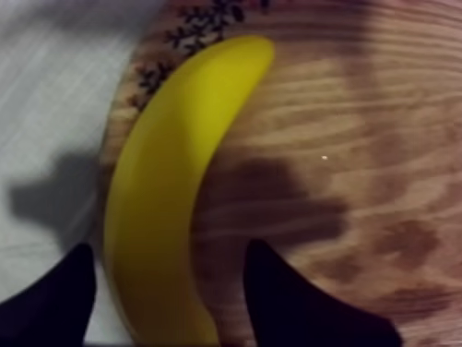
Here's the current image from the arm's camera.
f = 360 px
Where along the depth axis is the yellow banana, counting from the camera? 11.5 cm
